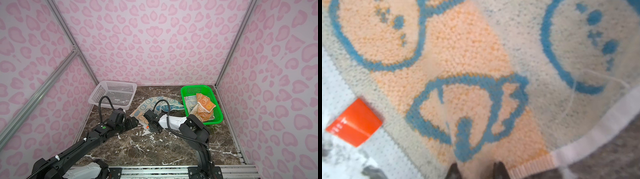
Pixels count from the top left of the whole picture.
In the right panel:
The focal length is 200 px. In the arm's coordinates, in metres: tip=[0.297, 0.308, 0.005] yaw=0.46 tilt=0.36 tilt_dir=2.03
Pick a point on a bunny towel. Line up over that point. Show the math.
Bunny towel: pixel (472, 6)
Spot straight below the gripper: (475, 174)
Offset right in the image ≈ -0.001 m
Offset up in the image ≈ 0.073 m
Image right, in the arm's axes = (cos(yaw), sin(yaw)) = (cos(0.46), sin(0.46)) = (0.896, 0.444)
Image up, in the arm's axes = (-sin(yaw), cos(yaw)) = (-0.444, 0.896)
Move = offset right × image right + offset up × image up = -0.001 × (0.896, 0.444) + 0.073 × (-0.444, 0.896) = (-0.033, 0.065) m
Target = tip + move = (0.297, 0.308) + (-0.033, 0.065) = (0.264, 0.373) m
Length of the move = √((-0.033)² + 0.065²) = 0.073 m
Already lined up (within 0.02 m)? 0.073 ≥ 0.02, so no
